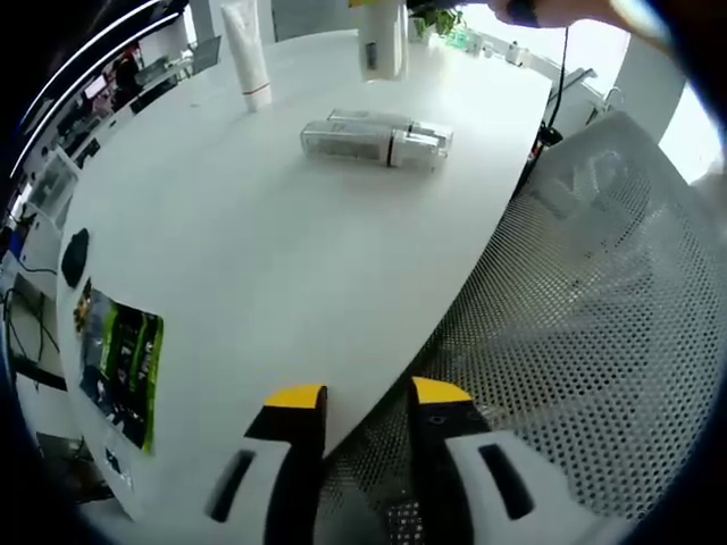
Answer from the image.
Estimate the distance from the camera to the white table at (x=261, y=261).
Approximately 157 millimeters

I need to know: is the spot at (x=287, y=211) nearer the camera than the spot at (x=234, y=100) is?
Yep

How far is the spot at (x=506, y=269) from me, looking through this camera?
Approximately 163 millimeters

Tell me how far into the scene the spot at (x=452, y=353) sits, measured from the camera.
Approximately 143 millimeters

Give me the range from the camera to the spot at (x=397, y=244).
Approximately 167 millimeters

